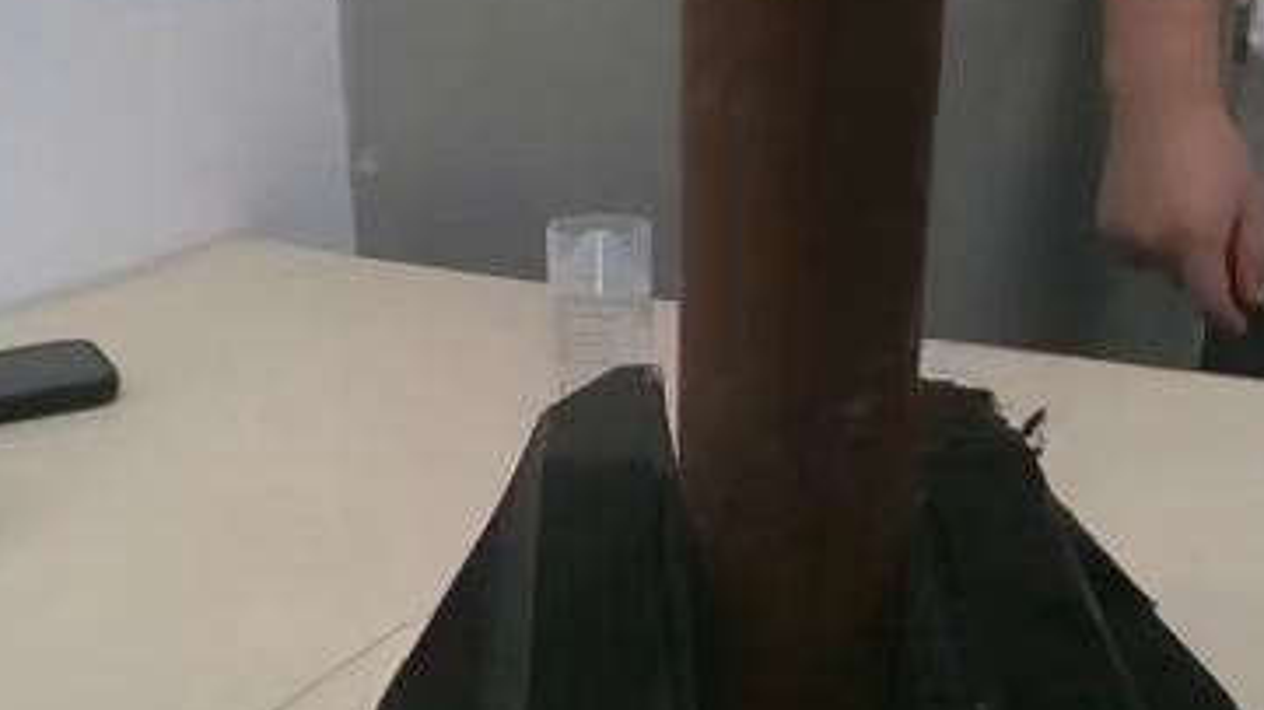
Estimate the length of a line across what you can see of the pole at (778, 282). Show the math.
True size ≈ 1.1 cm
Edges: (689, 282), (920, 283)
Apparent size = √((920 − 689)² + (283 − 282)²) = 231 px
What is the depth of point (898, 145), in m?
0.06
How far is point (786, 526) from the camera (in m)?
0.07
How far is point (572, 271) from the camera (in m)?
0.36
